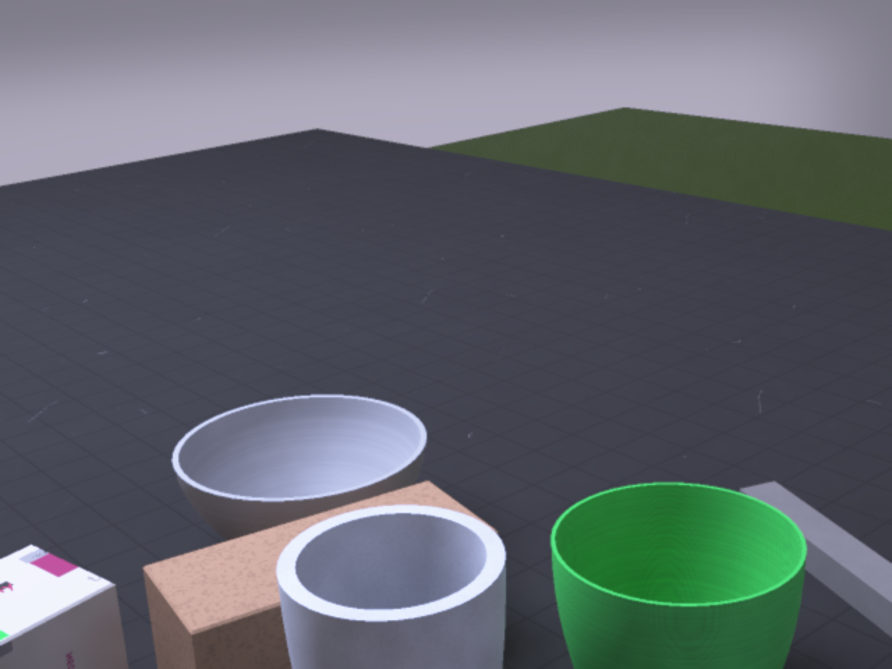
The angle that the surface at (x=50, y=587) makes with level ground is 0 deg.
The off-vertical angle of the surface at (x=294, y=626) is 3 deg.
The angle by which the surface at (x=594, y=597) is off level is 89 deg.
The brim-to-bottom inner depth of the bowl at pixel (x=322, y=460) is 4 centimetres.
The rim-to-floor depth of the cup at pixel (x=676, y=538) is 5 centimetres.
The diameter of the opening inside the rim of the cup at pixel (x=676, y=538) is 7 centimetres.
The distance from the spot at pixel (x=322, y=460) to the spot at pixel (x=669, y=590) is 17 centimetres.
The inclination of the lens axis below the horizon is 19 deg.
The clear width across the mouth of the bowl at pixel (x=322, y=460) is 9 centimetres.
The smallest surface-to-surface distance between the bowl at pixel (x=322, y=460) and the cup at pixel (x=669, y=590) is 8 centimetres.
